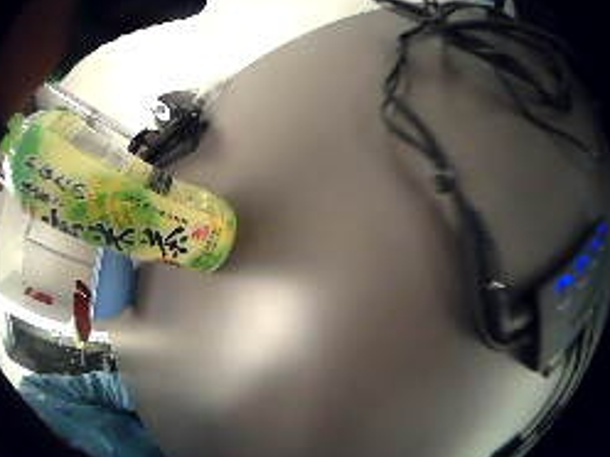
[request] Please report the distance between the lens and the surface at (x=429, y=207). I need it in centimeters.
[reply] Depth: 8.1 centimeters.
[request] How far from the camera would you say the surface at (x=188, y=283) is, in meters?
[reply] It's 0.146 meters away.
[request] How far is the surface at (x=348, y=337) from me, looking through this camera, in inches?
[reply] 3.2 inches or so.
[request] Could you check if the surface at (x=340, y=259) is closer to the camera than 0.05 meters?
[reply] No
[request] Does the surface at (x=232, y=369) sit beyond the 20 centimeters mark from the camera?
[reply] No
